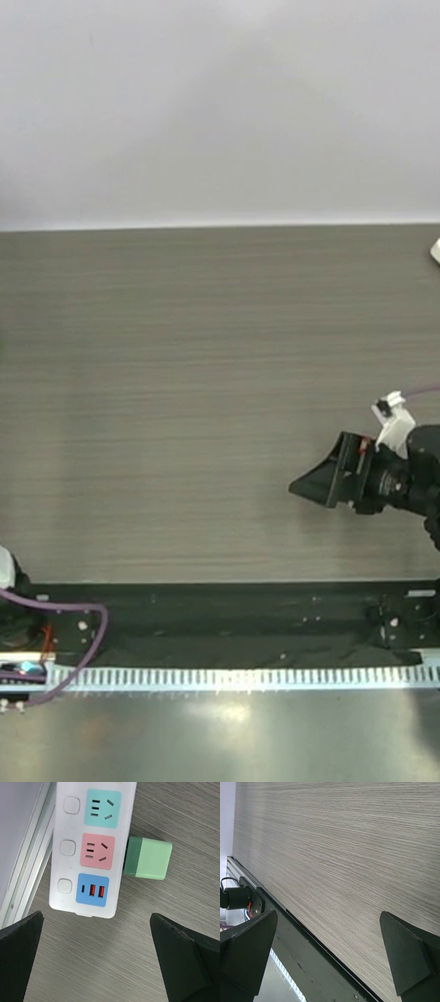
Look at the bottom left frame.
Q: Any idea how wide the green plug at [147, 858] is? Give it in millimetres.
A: 45 millimetres.
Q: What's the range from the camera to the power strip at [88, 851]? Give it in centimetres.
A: 18.8 centimetres.
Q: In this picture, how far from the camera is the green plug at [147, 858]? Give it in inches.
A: 7.3 inches.
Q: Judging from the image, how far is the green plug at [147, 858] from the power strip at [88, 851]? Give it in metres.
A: 0.062 metres.
